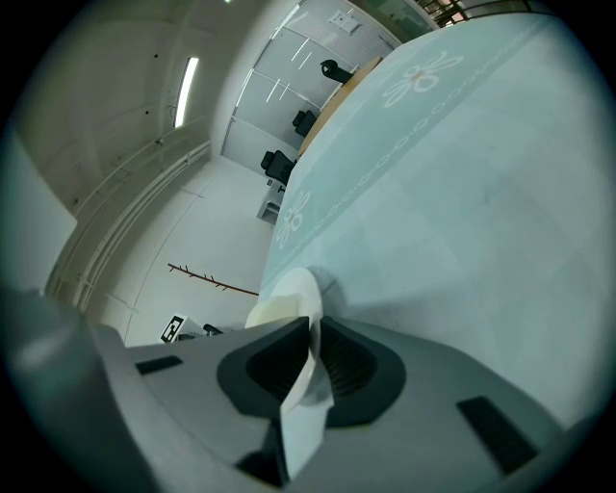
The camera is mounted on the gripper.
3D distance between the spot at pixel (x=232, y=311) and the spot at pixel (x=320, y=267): 253 centimetres
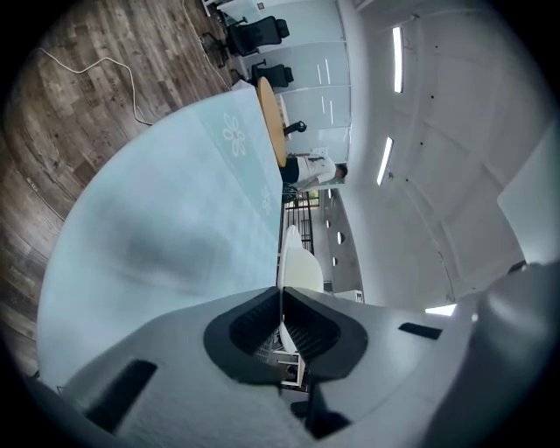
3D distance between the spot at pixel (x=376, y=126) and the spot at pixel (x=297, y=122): 246 centimetres
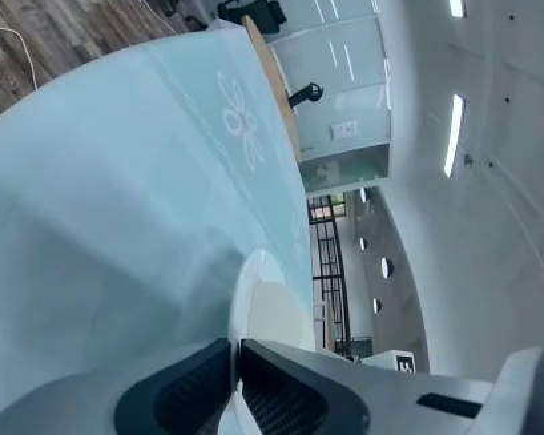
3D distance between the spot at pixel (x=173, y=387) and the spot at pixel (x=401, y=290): 479 centimetres
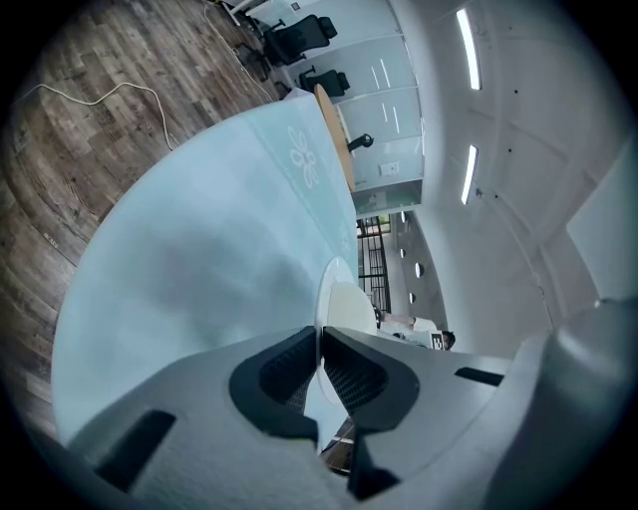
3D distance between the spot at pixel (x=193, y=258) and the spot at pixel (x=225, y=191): 7 centimetres
